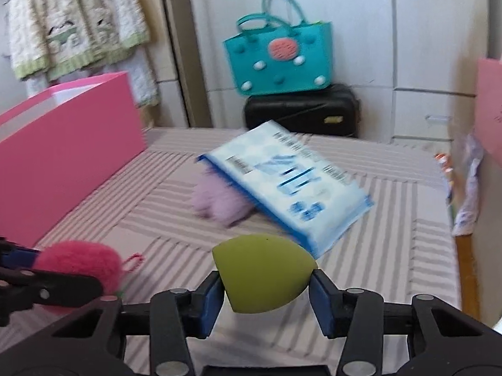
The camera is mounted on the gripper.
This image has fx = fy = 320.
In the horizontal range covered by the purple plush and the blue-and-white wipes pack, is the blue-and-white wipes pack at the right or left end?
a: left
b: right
b
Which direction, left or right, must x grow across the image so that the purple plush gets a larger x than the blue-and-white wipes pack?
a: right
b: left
b
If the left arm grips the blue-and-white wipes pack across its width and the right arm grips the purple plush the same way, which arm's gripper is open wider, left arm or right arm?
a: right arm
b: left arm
b
